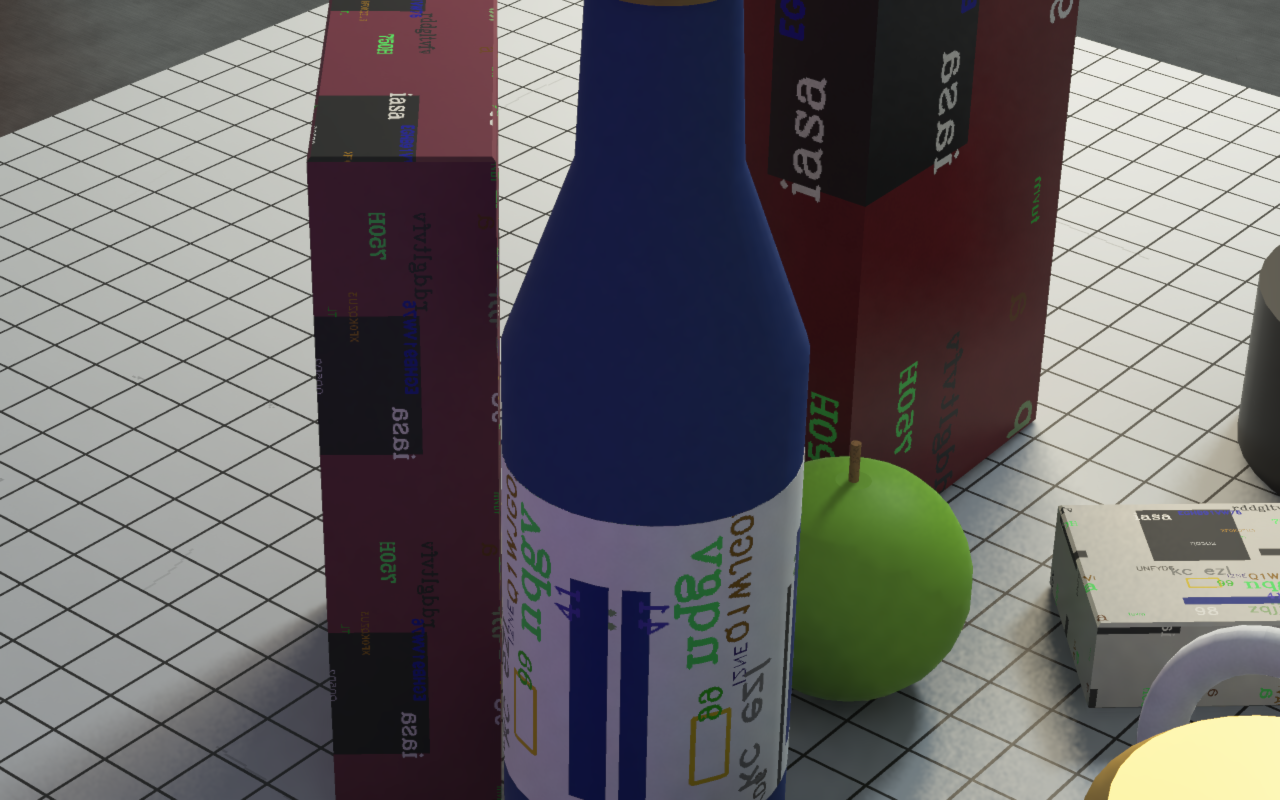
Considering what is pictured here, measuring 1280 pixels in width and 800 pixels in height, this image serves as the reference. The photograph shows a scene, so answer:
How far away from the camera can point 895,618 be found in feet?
2.120

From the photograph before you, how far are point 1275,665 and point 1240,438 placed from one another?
23.2 centimetres

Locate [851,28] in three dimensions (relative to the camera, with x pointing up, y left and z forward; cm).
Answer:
(8.6, -4.9, 65.3)

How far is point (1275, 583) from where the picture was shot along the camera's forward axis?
0.680 m

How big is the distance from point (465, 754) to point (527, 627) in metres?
0.086

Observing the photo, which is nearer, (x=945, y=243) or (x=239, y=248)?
(x=945, y=243)

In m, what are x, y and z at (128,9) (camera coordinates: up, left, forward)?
(0.412, 0.540, 2.970)

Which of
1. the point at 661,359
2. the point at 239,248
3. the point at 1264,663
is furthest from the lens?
the point at 239,248

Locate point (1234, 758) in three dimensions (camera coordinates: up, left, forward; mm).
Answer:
(-59, -97, 461)

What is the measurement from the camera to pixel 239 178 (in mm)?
919

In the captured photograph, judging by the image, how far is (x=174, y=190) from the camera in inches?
35.85

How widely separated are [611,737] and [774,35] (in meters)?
0.193

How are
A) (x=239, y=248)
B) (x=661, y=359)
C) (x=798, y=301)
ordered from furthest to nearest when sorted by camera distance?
(x=239, y=248) > (x=798, y=301) > (x=661, y=359)

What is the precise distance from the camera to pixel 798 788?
648 millimetres

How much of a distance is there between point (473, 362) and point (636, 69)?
0.102 meters

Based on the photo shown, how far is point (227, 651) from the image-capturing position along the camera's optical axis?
2.265 ft

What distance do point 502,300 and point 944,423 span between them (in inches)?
6.48

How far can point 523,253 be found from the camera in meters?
0.877

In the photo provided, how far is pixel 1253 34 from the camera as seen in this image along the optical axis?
296.7 cm

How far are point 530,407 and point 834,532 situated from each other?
137 mm

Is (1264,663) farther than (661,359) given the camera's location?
Yes

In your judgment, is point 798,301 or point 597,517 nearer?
point 597,517

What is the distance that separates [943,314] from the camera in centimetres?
72.4
